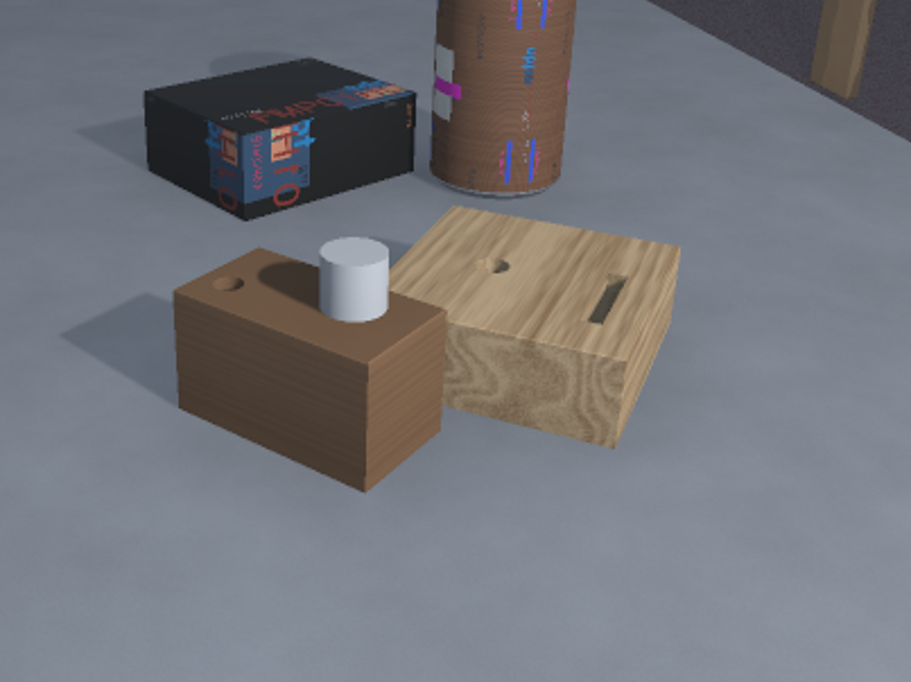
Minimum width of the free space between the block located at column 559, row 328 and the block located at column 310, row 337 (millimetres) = 7
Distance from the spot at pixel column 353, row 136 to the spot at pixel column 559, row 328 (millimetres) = 212
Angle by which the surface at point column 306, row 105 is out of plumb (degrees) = 89
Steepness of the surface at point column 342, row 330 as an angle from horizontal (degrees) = 2
